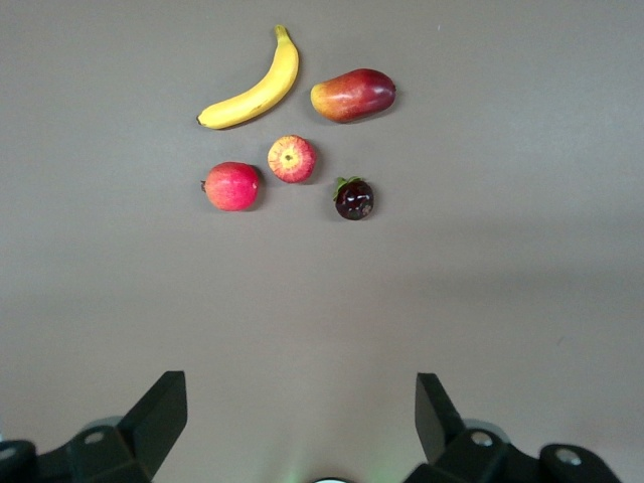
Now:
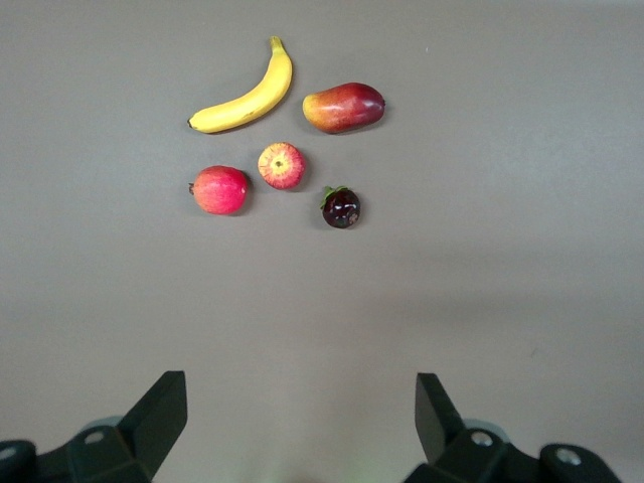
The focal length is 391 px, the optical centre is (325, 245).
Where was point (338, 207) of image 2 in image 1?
[351, 199]
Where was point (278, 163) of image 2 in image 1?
[287, 157]
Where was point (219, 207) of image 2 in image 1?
[231, 204]
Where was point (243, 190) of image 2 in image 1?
[254, 186]
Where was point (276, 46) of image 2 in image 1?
[281, 35]
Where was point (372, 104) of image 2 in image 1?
[382, 90]
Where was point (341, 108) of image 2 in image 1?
[350, 96]
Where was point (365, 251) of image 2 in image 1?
[381, 241]
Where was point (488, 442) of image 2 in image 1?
on the gripper
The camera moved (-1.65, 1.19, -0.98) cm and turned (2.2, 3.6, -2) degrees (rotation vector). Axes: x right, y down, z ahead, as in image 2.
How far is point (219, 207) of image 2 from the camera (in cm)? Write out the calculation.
Match in image 1: (231, 204)
Lens distortion: small
Corrected for the turn = (231, 204) rotated by (-2.2, -3.6, 2) degrees = (206, 215)
Parallax in x = 206 - 219 = -13 px
Pixels from centre = 206 - 325 = -119 px
Depth = (focal length * move right - pixels from centre * move ahead) / parallax = (391 * (-1.65) - (-119) * (-0.98)) / (-13) = (-645.15 - 116.62) / (-13) = -761.77 / (-13) = 58.6 cm
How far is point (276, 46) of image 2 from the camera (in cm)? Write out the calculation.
Match in image 1: (281, 35)
Lens distortion: small
Corrected for the turn = (281, 35) rotated by (-2.2, -3.6, 2) degrees = (264, 50)
Parallax in x = 264 - 276 = -12 px
Pixels from centre = 264 - 325 = -61 px
Depth = (focal length * move right - pixels from centre * move ahead) / parallax = (391 * (-1.65) - (-61) * (-0.98)) / (-12) = (-645.15 - 59.78) / (-12) = -704.93 / (-12) = 58.7 cm
